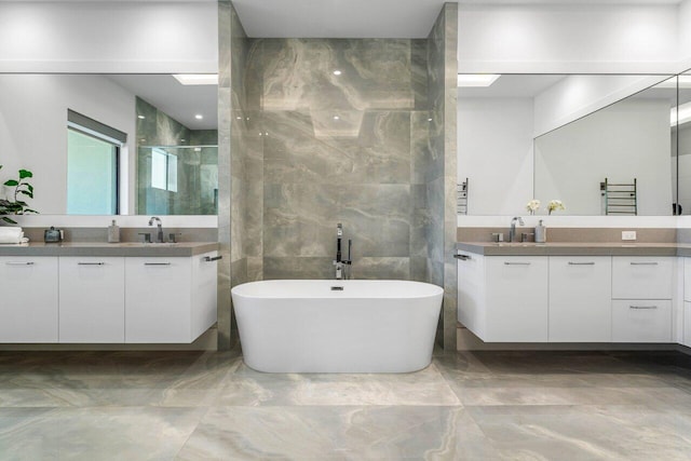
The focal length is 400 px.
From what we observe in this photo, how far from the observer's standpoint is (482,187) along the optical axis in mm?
3473

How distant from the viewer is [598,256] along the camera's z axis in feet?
9.21

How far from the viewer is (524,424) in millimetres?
2104

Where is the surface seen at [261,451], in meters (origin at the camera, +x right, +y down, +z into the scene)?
(-0.39, 1.03, 1.86)

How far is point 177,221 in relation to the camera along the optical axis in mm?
3383

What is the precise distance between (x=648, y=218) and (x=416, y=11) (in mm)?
2638

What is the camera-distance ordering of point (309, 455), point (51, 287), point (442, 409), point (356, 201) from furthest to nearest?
point (356, 201), point (51, 287), point (442, 409), point (309, 455)

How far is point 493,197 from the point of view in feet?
11.4

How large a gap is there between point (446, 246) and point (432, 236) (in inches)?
13.4

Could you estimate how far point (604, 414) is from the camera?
7.32ft

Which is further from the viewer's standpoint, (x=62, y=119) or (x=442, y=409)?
(x=62, y=119)

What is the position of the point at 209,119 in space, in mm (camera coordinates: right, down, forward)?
(-1138, -934, 3361)

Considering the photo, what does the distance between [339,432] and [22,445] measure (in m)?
1.51

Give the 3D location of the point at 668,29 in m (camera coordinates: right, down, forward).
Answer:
(2.72, -1.69, 3.36)

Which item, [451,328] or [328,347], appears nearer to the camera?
[328,347]

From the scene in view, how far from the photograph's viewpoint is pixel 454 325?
3.33 metres

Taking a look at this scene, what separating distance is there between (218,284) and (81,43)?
7.54 feet

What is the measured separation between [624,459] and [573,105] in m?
2.75

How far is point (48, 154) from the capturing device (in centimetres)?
335

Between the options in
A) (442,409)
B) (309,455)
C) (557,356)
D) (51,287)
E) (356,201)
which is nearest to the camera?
(309,455)

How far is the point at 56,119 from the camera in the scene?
3350 mm

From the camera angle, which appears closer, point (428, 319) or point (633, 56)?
point (428, 319)

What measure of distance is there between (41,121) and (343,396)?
3.31 m
